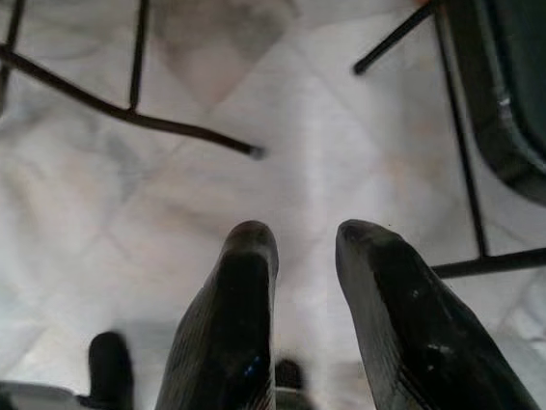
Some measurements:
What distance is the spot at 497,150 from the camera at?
Roughly 0.305 meters
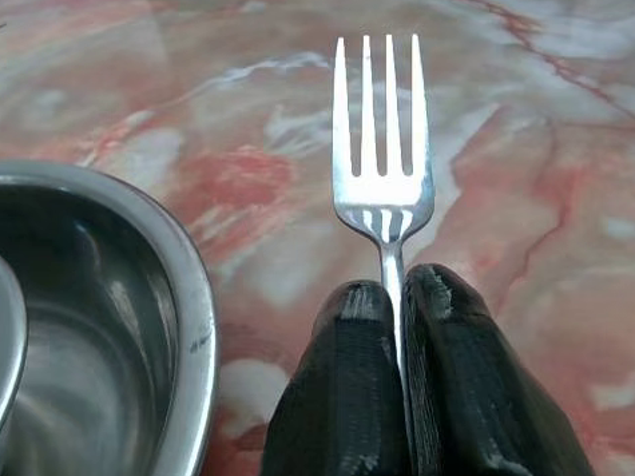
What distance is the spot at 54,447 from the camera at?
Roughly 0.148 meters
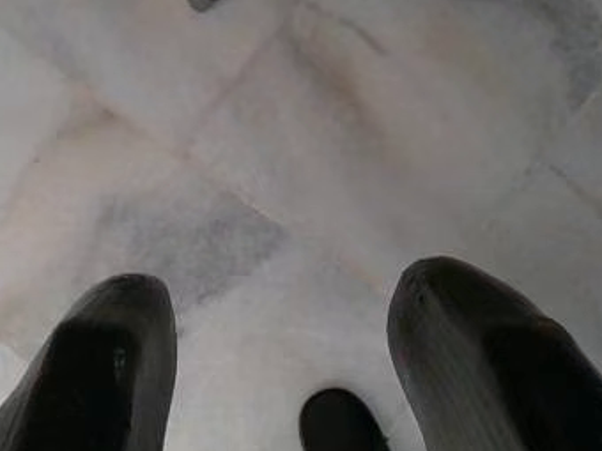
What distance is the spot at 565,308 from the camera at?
Roughly 0.689 meters
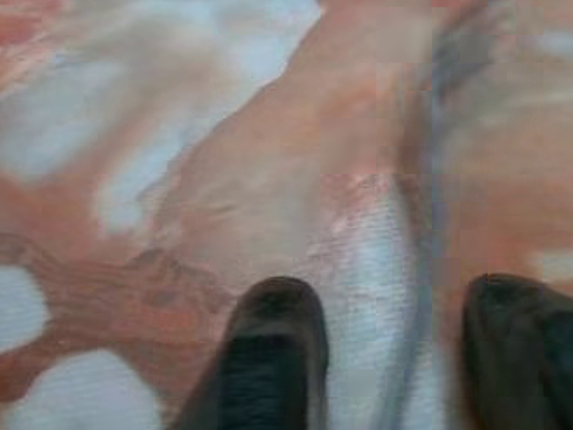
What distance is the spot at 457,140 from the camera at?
Roughly 0.148 meters
